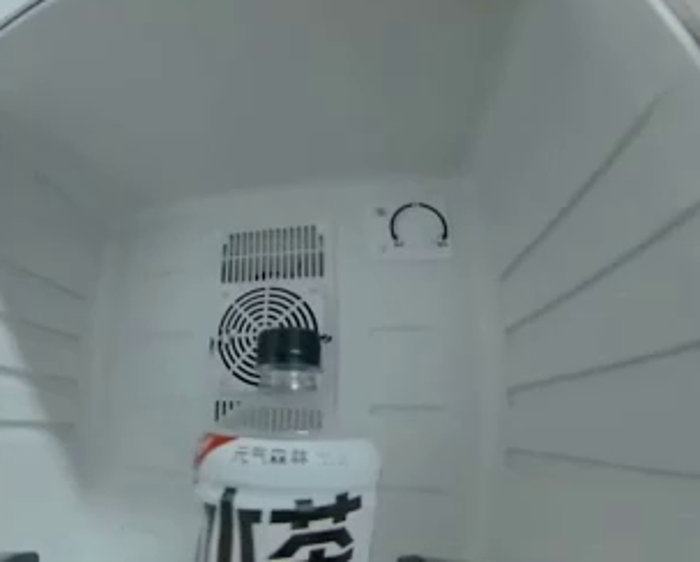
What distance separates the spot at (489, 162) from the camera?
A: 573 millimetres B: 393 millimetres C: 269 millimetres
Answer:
C
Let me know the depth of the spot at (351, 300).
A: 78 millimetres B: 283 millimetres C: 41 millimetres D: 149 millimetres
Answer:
B
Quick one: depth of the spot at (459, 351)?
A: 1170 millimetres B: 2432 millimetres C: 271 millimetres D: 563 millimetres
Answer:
C
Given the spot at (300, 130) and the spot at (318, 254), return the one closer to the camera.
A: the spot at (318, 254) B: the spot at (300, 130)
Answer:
B
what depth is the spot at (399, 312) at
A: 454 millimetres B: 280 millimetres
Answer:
B
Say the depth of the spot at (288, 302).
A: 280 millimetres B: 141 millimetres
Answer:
A
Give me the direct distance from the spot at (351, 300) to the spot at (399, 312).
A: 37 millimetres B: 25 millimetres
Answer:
A
